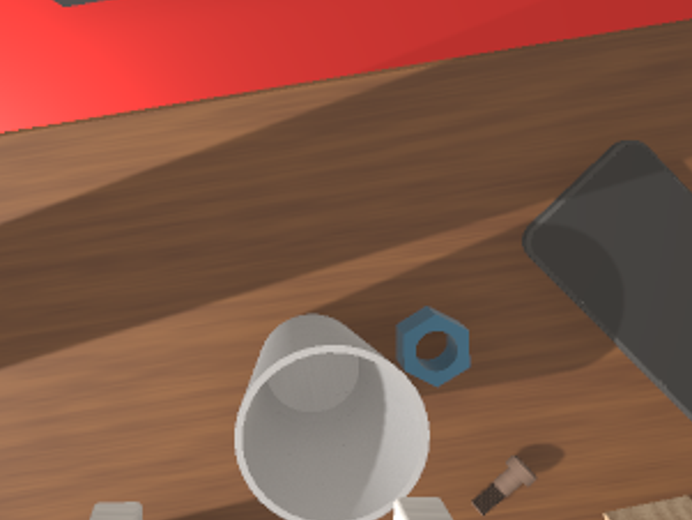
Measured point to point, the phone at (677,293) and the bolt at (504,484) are 12.8 cm apart.
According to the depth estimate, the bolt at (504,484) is 38.1 cm from the camera.
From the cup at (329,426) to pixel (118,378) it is 11.1 cm.
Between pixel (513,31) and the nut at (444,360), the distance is 93.2 cm.
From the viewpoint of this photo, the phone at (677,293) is 37.8 cm away.
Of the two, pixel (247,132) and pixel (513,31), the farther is pixel (513,31).
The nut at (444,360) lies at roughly 36.8 cm from the camera.
